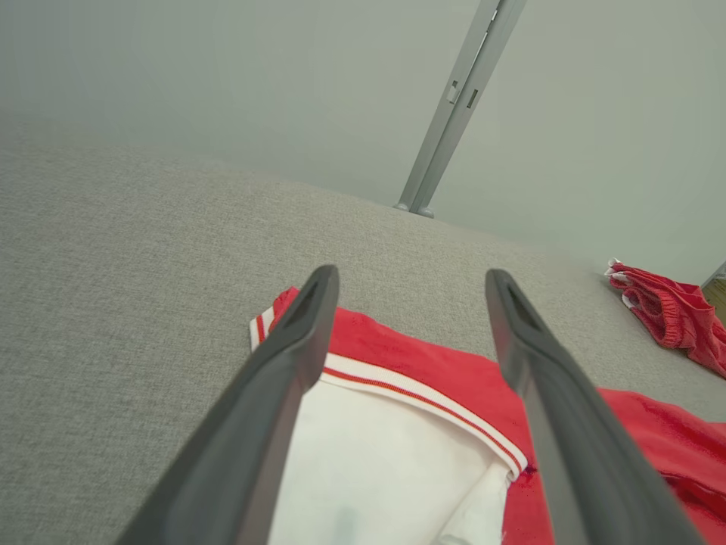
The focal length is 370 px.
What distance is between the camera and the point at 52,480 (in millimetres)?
144

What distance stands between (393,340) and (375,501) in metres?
0.092

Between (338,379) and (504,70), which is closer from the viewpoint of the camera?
(338,379)

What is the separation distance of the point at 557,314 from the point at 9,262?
1.296 feet

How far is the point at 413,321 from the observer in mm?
265

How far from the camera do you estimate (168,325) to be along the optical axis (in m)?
0.205

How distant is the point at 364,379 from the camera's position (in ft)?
0.696

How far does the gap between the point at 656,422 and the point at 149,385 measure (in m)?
0.327

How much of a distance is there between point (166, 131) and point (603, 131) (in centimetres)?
75.4

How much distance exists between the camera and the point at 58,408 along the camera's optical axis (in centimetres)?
16.2

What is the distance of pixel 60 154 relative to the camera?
0.295 m

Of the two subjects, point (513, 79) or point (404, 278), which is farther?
point (513, 79)

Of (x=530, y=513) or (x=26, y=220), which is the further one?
(x=26, y=220)

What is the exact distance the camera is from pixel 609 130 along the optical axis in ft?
2.122

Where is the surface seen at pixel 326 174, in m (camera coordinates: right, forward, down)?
(-0.065, 0.671, -0.175)

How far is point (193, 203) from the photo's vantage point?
0.963 feet

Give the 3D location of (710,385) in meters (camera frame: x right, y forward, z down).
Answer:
(0.343, 0.330, 0.113)
